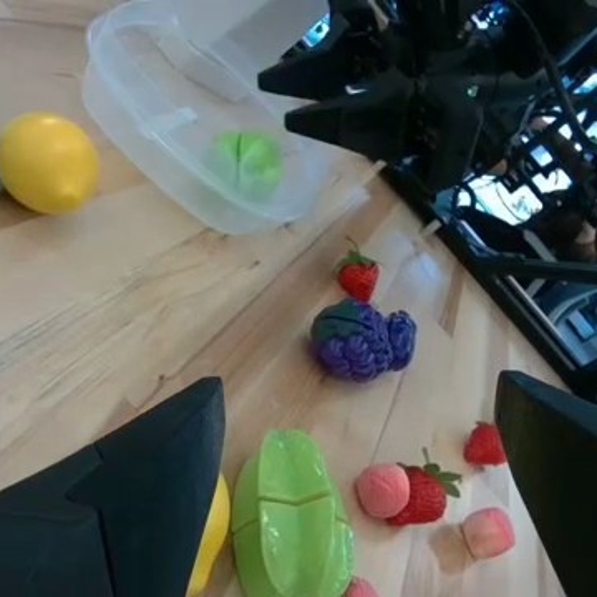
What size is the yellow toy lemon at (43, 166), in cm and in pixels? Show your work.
Actual span ≈ 4.2 cm
Endpoints: (21, 201), (73, 123)
Apparent span = √((73 − 21)² + (201 − 123)²) = 94 px
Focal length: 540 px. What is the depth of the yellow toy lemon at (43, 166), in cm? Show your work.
Distance from the camera = focal length × actual span / apparent span = 540 × 4.2 / 94 = 24.1 cm
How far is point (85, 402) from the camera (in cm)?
21.7
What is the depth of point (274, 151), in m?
0.370
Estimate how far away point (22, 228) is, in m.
0.245
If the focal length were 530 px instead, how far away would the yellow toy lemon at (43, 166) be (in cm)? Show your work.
Distance from the camera = focal length × actual span / apparent span = 530 × 4.2 / 94 = 23.7 cm
